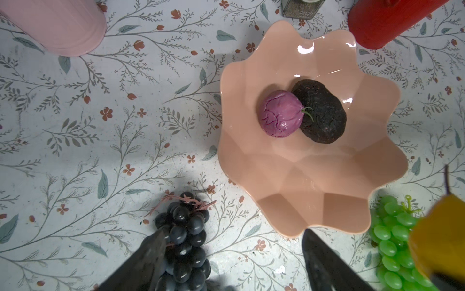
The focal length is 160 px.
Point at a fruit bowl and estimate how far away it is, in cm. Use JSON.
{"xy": [310, 183], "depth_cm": 23.8}
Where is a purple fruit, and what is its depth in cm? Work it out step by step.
Location: (280, 111)
Opposite edges: (266, 97), (294, 131)
Apparent size = √((294 − 266)² + (131 − 97)²) = 44 px
Actual size ≈ 5.4 cm
Depth = focal length × actual size ÷ apparent size = 160 × 5.4 ÷ 44 = 19.6 cm
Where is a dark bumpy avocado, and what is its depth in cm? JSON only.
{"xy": [325, 129], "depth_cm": 21.1}
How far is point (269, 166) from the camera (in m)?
0.234
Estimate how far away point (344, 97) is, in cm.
24.9
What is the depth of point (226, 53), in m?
0.261
